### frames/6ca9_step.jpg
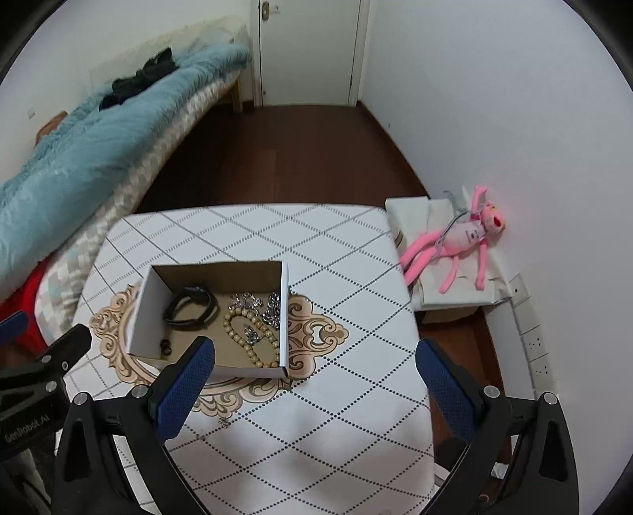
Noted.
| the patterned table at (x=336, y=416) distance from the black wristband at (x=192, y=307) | 23.4 centimeters |
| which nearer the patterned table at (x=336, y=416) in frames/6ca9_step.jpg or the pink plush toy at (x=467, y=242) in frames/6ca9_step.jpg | the patterned table |
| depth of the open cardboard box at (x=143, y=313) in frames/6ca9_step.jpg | 23.3 centimeters |
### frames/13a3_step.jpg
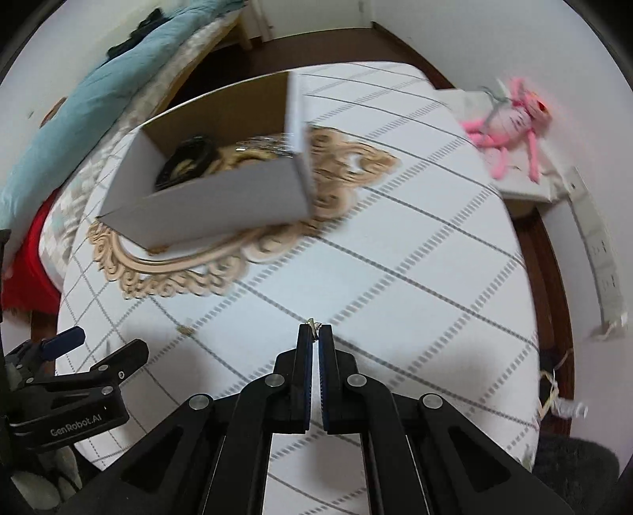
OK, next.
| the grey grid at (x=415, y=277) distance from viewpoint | 15.8 centimeters |
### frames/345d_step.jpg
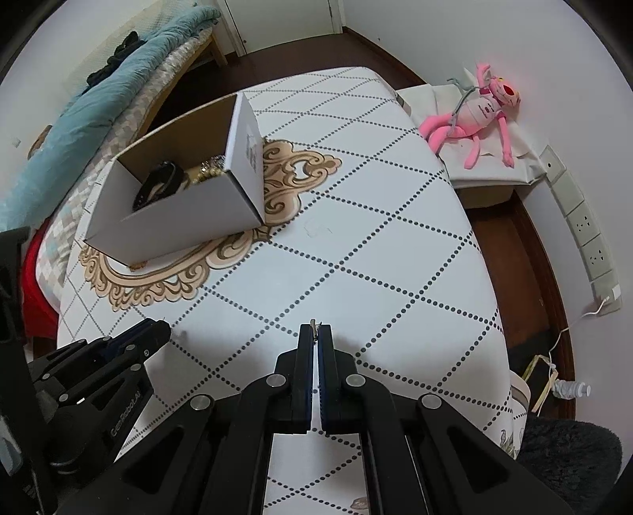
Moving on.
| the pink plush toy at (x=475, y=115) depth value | 45.6 centimeters |
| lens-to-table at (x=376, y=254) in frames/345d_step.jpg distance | 17.8 centimeters |
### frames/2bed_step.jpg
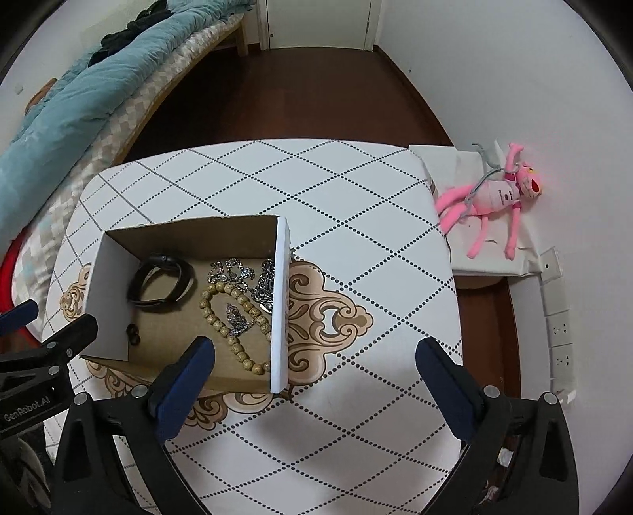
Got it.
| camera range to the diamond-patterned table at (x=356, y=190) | 26.5 centimeters |
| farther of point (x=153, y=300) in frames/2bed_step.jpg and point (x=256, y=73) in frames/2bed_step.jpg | point (x=256, y=73) in frames/2bed_step.jpg |
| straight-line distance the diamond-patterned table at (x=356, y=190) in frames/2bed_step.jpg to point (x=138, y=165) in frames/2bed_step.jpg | 33.3 centimeters |
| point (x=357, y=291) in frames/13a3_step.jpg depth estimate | 16.2 centimeters |
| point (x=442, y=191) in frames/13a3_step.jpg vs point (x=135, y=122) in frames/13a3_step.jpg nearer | point (x=442, y=191) in frames/13a3_step.jpg |
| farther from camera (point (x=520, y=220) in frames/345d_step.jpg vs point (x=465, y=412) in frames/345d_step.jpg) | point (x=520, y=220) in frames/345d_step.jpg |
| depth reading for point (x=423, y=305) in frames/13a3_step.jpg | 15.2 centimeters |
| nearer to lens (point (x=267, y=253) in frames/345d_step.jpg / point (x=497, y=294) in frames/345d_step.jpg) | point (x=267, y=253) in frames/345d_step.jpg |
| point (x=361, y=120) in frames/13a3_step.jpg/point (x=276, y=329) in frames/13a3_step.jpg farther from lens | point (x=361, y=120) in frames/13a3_step.jpg |
